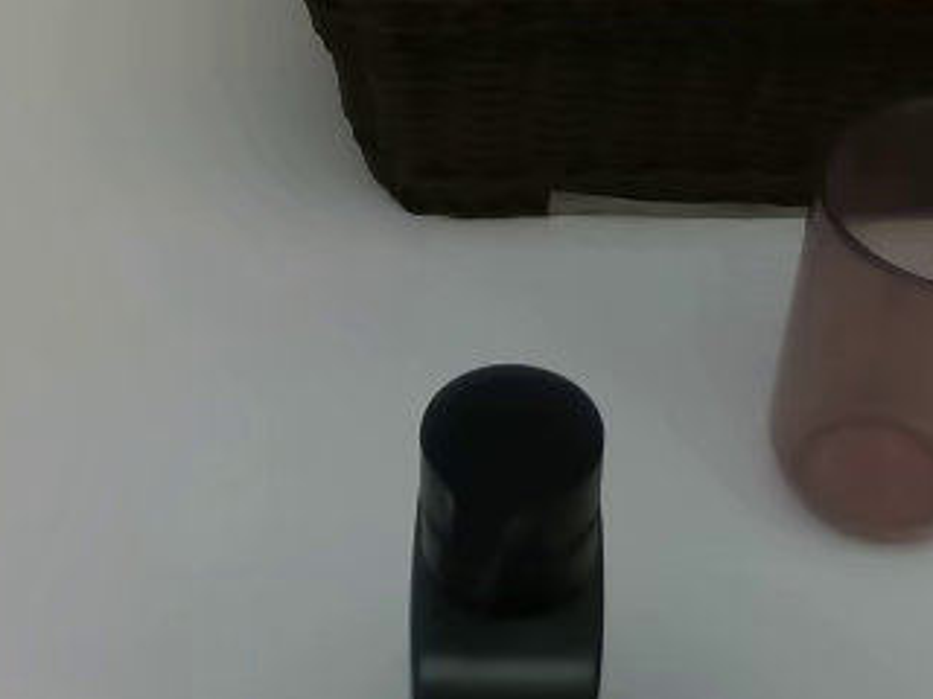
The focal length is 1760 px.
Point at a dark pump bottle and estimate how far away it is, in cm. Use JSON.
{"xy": [511, 534], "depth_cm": 27.9}
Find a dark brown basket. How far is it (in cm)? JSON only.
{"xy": [537, 39], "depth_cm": 46.6}
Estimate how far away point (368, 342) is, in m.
0.50
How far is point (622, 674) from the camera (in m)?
0.44
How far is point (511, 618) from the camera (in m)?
0.30
